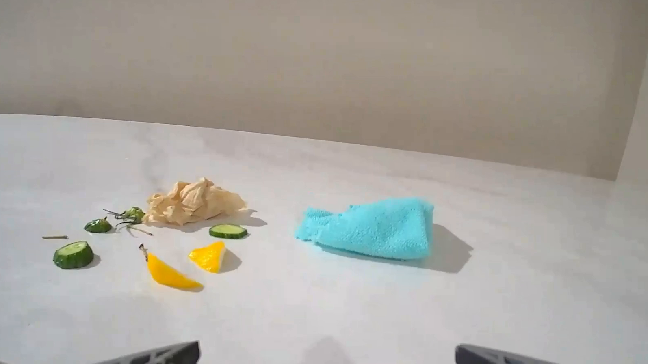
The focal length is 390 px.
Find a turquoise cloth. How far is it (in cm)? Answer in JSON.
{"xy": [391, 228], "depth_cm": 30.9}
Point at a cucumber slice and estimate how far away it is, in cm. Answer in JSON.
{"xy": [73, 256], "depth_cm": 24.2}
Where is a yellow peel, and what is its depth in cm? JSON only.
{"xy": [207, 258], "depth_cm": 26.2}
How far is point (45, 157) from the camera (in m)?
0.51
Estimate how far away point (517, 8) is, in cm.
94.2
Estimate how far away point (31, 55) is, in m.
0.99
